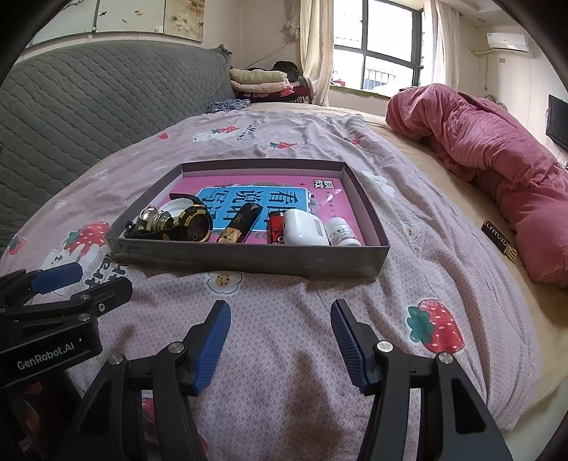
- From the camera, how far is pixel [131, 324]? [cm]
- approximately 15.3 centimetres
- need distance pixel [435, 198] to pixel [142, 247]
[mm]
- approximately 489 millimetres
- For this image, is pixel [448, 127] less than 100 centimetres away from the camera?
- yes
